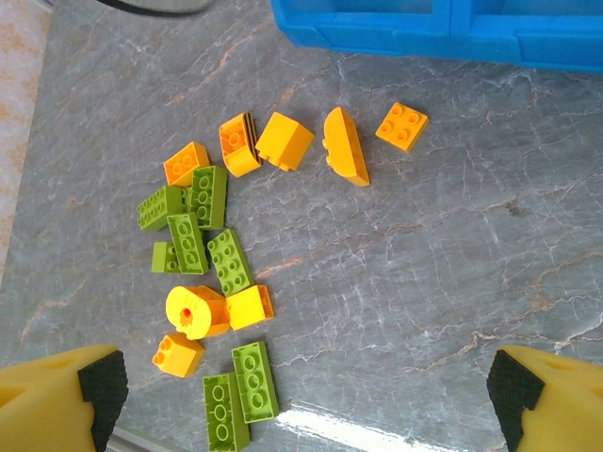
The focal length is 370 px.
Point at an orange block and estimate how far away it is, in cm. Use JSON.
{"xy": [191, 157], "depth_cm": 39.8}
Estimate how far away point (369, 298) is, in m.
0.298
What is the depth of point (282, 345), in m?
0.330
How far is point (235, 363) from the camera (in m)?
0.335
